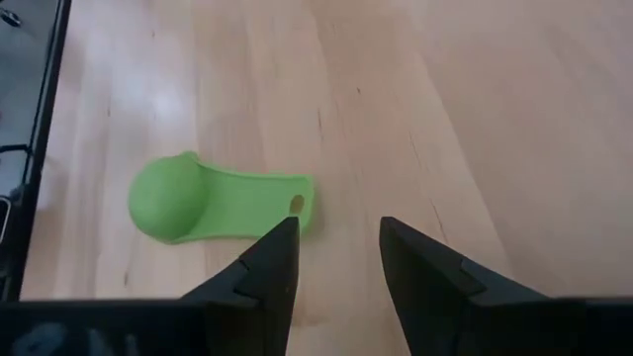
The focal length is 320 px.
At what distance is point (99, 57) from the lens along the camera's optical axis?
1.009 ft

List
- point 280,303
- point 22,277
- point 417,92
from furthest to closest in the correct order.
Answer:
point 22,277 > point 417,92 > point 280,303

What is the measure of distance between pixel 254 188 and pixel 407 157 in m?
0.081

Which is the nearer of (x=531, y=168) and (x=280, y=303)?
(x=280, y=303)

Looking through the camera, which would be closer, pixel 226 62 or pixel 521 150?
pixel 521 150

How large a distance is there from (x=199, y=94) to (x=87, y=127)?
0.430ft

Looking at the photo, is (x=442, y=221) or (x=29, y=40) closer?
(x=442, y=221)

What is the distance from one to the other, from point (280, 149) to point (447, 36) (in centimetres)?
10.2

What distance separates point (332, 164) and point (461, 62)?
76 millimetres

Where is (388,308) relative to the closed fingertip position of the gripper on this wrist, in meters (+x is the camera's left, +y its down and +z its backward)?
(-0.019, 0.035, -0.021)

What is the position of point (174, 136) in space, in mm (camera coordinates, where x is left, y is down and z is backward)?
(98, -27, -222)

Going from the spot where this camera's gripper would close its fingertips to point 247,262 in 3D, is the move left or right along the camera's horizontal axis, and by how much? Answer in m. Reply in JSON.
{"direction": "left", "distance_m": 0.026}

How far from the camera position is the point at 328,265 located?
14.7 cm

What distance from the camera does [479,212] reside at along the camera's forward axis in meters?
0.126

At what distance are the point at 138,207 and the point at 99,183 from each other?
93 millimetres

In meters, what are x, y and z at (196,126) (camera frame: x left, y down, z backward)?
(0.081, -0.033, -0.216)

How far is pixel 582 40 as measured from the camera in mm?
128

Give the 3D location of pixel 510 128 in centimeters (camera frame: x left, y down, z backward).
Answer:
(-7.9, -1.9, -13.0)

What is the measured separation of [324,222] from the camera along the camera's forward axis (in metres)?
0.154

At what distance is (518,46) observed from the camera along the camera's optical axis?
13.9cm

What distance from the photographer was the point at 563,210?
11.5cm

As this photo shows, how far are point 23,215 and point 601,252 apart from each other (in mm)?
383

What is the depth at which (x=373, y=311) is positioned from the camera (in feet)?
0.435

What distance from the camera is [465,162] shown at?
0.440ft

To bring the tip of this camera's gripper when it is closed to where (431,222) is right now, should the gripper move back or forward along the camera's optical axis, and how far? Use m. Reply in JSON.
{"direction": "forward", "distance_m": 0.024}

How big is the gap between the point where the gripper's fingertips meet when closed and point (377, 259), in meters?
0.037

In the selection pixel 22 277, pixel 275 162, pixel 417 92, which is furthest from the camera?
pixel 22 277
